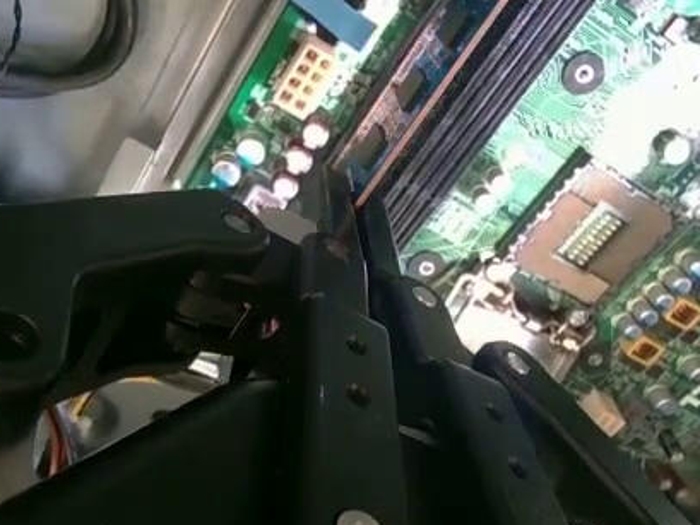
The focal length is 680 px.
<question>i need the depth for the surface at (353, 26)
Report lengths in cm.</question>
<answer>15.7 centimetres.</answer>
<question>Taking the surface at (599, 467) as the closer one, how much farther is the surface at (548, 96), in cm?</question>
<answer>9.2 centimetres.</answer>
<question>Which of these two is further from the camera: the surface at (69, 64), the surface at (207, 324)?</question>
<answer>The surface at (69, 64).</answer>
